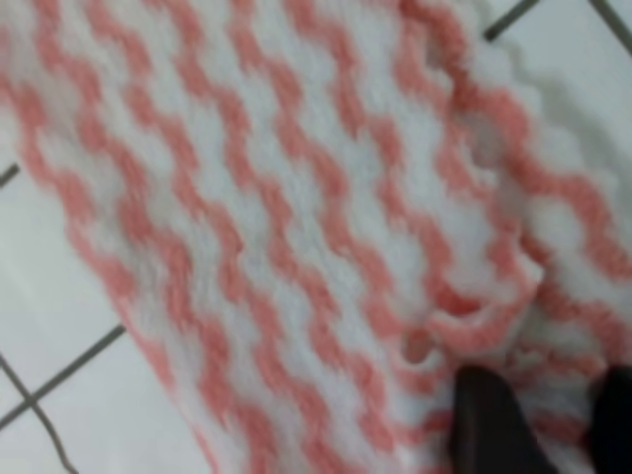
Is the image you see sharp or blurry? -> Blurry
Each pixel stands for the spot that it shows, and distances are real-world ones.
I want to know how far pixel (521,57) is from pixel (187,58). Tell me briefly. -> Looks like 7.2 centimetres.
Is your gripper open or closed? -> Open, at least partly
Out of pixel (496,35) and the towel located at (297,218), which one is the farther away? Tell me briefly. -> The towel located at (297,218) lies farther out.
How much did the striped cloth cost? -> Can't tell from the photo
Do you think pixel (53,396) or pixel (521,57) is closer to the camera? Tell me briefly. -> Pixel (521,57) is closer.
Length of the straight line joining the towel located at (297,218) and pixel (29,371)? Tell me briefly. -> 7.7 centimetres or so.
